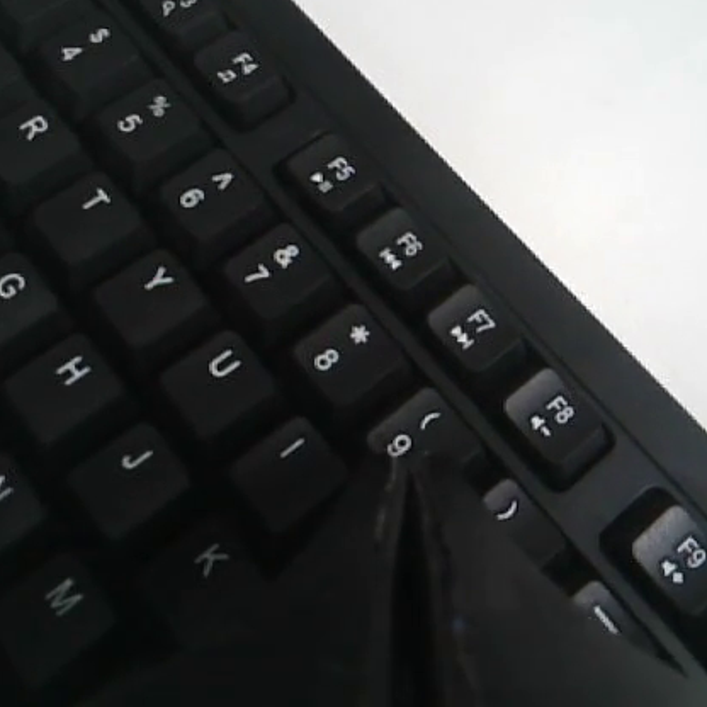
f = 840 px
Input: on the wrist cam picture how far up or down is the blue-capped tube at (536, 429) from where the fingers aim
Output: This image doesn't seem to have a blue-capped tube in it.
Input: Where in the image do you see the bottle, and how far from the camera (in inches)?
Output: There isn't a bottle in this view.
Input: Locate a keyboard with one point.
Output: (111, 291)
